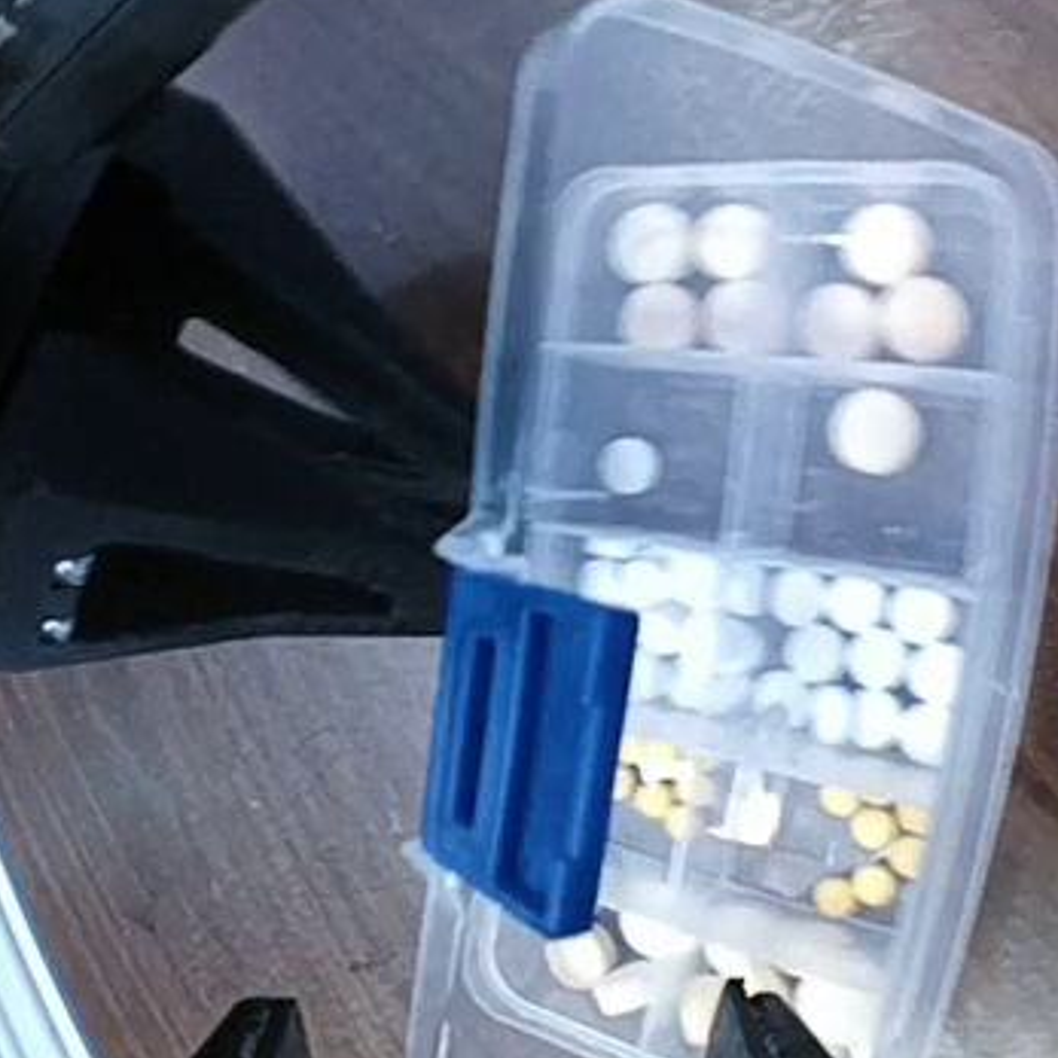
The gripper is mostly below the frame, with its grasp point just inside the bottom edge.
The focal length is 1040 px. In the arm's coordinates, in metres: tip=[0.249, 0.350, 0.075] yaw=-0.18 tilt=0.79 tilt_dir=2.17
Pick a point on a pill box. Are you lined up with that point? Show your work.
Pill box: at (775, 379)
Going straight down, the gripper lands at: (684, 940)
Gap right in the picture ≈ 0.017 m
Gap up in the picture ≈ 0.070 m
Picture right, in the arm's axes = (cos(yaw), sin(yaw)) = (cos(-0.18), sin(-0.18)) = (0.984, -0.179)
Picture up, in the arm's axes = (-sin(yaw), cos(yaw)) = (0.179, 0.984)
Move = gap right × picture right + gap up × picture up = 0.017 × (0.984, -0.179) + 0.070 × (0.179, 0.984) = (0.029, 0.066) m
New position = tip + move = (0.249, 0.350) + (0.029, 0.066) = (0.278, 0.416) m
Distance to move = √(0.029² + 0.066²) = 0.072 m
Lined up (within 0.02 m)? 0.072 ≥ 0.02, so no
